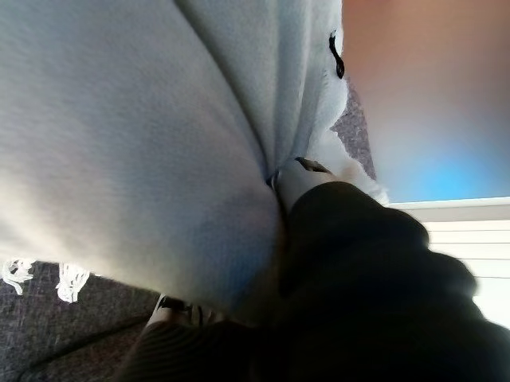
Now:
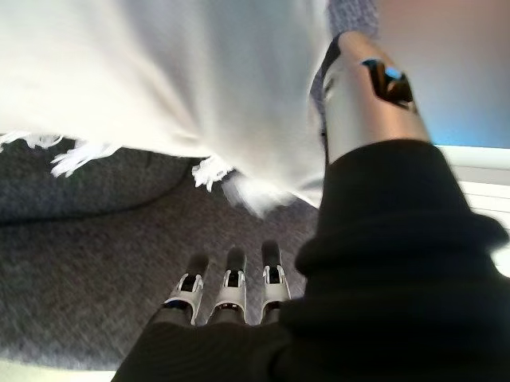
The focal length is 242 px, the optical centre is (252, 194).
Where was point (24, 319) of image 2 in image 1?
out of view
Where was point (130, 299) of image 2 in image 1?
out of view
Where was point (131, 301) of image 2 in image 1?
out of view
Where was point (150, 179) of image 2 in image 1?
hidden
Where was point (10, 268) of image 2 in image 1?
out of view
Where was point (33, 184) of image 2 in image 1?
[96, 304]
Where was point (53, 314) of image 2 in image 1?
out of view
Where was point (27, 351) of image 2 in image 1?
out of view
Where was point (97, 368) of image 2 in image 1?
out of view
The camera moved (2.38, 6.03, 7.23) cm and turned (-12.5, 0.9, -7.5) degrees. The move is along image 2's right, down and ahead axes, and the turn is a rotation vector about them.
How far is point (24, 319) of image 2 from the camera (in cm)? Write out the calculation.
Same point in image 1: out of view, so can't triangulate
Depth ≈ 17.8 cm
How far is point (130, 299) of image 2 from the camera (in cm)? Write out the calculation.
Same point in image 1: out of view, so can't triangulate
Depth ≈ 22.0 cm
